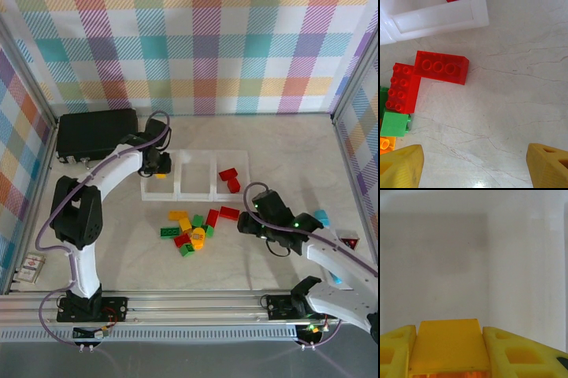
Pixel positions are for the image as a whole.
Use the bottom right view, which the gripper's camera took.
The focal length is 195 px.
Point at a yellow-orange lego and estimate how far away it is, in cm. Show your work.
Pixel: (448, 345)
Edges: (412, 350), (486, 350)
Span in the image = 486 - 412 = 74 px
Physical span ≈ 2.6 cm
Distance = focal length × physical span / span in the image = 195 × 2.6 / 74 = 6.9 cm
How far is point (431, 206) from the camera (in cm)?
14.8
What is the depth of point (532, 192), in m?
0.10
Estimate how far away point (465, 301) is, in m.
0.18
